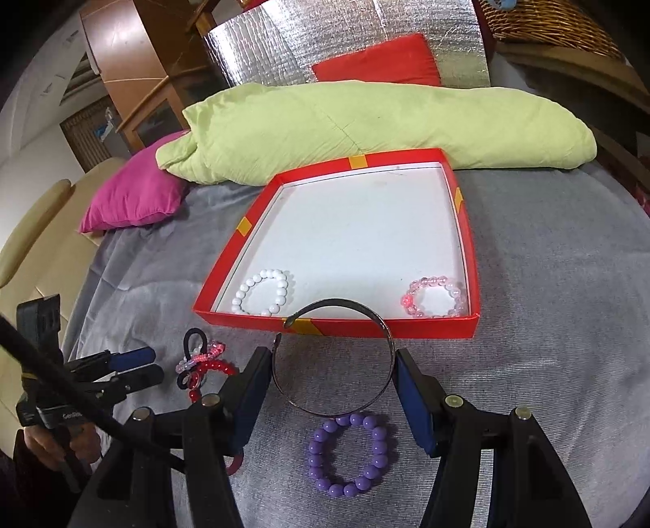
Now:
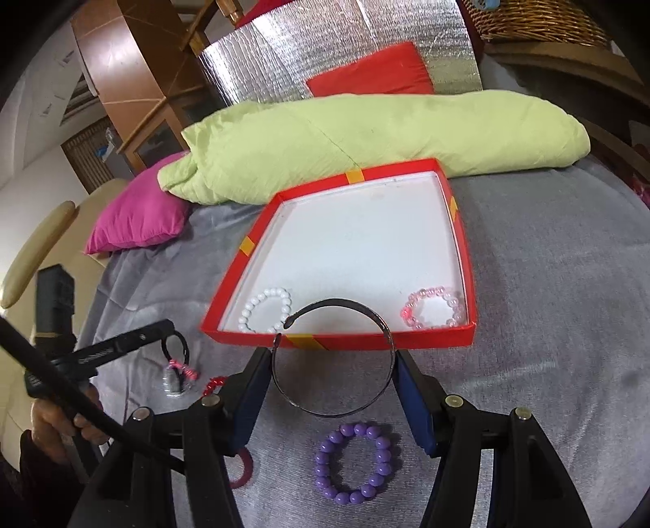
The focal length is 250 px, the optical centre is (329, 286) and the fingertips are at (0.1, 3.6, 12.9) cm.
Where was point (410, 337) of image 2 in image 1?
[410, 326]
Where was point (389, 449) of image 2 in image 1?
[386, 441]
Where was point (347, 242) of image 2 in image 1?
[347, 227]
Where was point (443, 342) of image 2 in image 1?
[444, 333]
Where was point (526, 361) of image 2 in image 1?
[526, 357]
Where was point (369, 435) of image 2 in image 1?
[366, 425]
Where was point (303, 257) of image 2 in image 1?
[301, 240]
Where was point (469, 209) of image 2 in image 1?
[472, 202]
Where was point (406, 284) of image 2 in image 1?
[407, 273]
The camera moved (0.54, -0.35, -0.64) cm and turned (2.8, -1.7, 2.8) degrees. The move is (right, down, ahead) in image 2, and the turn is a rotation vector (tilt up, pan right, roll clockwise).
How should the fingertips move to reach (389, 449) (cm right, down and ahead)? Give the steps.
In image 1: (386, 441)
Lens distortion: too large to triangulate
Estimated depth ≈ 13.3 cm
Right of the camera ≈ 3.9 cm
Down from the camera ≈ 10.6 cm
Offset = (right, down, depth) - fingertips = (3.9, 10.6, 13.3) - (0.1, 3.6, 12.9) = (3.8, 7.0, 0.4) cm
Between the fingers? no
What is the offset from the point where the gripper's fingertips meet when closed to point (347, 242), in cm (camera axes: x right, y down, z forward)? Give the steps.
In image 1: (347, 227)
Lens distortion: small
Without the rotation = (347, 227) rotated by (-2.8, 1.7, -2.8) degrees = (352, 239)
Disparity in x = 352 - 347 = 5 px, too small to triangulate
Estimated depth ≈ 27.8 cm
Right of the camera = (x - centre x) · depth / focal length = (347 - 329) · 27.8 / 250 = 2.0 cm
Down from the camera = (y - centre y) · depth / focal length = (242 - 286) · 27.8 / 250 = -4.9 cm
Offset = (right, down, depth) - fingertips = (2.0, -4.9, 27.8) - (0.1, 3.6, 12.9) = (1.9, -8.5, 14.9) cm
Between the fingers? no
